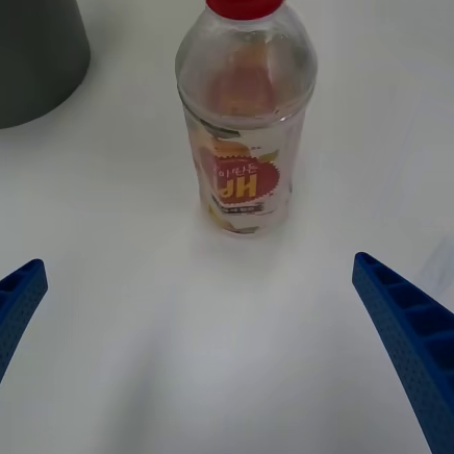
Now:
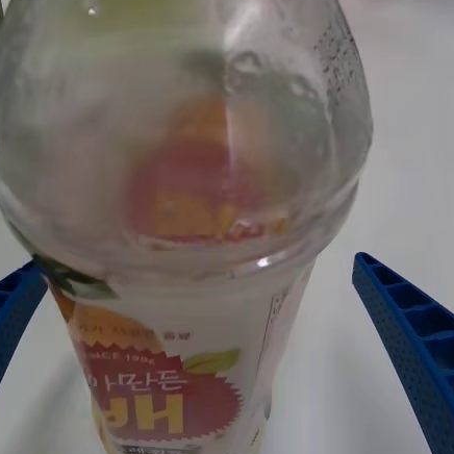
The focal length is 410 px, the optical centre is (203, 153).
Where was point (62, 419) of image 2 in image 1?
[186, 213]
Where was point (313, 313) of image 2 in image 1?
[313, 145]
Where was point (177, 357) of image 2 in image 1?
[255, 157]
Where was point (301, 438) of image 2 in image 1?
[310, 205]
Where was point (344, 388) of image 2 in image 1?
[331, 180]
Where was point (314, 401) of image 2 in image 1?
[316, 188]
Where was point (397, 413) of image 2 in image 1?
[360, 187]
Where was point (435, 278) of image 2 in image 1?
[388, 114]
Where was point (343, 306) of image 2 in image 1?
[331, 138]
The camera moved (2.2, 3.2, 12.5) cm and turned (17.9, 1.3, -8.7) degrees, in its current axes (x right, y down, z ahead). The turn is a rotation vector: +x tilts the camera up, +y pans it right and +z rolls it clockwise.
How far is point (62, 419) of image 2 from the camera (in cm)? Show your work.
In image 1: (186, 213)
Lens distortion: small
With the camera's turn undone = (186, 213) rotated by (-17.9, -1.3, 8.7) degrees = (154, 350)
Parallax in x = 154 - 62 = 92 px
Pixels from centre = 154 - 203 = -49 px
Depth = (focal length * move right - pixels from centre * move ahead) / parallax = (410 * 2.2 - (-49) * 12.5) / 92 = (902 - (-612.5)) / 92 = 1514.5 / 92 = 16.5 cm
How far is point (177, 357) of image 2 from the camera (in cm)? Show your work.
In image 1: (255, 157)
Lens distortion: small
With the camera's turn undone = (255, 157) rotated by (-17.9, -1.3, 8.7) degrees = (237, 297)
Parallax in x = 237 - 177 = 60 px
Pixels from centre = 237 - 203 = 34 px
Depth = (focal length * move right - pixels from centre * move ahead) / parallax = (410 * 2.2 - 34 * 12.5) / 60 = (902 - 425) / 60 = 477 / 60 = 8.0 cm
